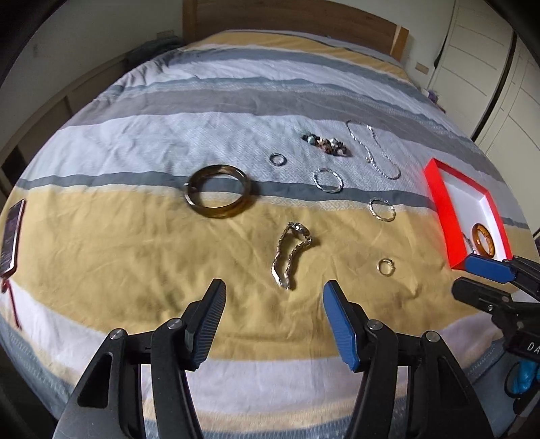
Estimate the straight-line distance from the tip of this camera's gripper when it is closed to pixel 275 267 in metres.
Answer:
0.056

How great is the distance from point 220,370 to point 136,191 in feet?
0.692

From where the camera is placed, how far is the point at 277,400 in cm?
12.4

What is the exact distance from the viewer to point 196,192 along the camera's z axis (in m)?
0.222

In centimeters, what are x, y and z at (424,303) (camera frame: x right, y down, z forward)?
(16.2, 8.0, 17.3)

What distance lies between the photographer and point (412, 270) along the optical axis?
0.635ft

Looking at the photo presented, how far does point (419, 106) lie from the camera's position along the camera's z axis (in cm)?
60.7

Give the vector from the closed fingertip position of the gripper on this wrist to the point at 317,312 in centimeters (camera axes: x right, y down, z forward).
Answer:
(3.7, 3.6, 3.7)

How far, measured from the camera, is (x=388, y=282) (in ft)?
0.602

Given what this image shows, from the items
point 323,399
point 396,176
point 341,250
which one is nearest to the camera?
point 323,399

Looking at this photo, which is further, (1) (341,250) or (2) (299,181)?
(2) (299,181)

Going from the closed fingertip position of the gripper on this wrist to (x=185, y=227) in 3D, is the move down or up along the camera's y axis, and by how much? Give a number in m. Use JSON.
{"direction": "up", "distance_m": 0.037}

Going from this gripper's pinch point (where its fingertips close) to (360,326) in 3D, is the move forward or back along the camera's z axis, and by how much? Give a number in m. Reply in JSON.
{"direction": "back", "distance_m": 0.056}

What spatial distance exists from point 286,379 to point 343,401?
57mm

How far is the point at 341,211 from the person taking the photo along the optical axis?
232 millimetres

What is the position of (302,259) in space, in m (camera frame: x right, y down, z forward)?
(0.027, 0.028, 0.193)

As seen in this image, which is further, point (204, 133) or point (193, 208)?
point (204, 133)

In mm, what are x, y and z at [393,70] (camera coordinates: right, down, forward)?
(825, -1109, 941)

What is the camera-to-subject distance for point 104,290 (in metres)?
0.146

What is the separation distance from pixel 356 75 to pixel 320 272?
0.934 m

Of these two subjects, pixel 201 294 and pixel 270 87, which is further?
pixel 270 87

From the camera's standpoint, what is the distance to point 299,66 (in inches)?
24.31

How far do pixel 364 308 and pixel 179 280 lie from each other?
0.169 m

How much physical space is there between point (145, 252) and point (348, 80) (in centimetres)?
79.8

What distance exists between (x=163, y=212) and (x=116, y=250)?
6.7 cm

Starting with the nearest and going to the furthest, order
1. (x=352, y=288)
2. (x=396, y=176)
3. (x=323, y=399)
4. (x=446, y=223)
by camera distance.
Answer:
(x=323, y=399) → (x=352, y=288) → (x=446, y=223) → (x=396, y=176)

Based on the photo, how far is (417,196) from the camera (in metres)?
0.258
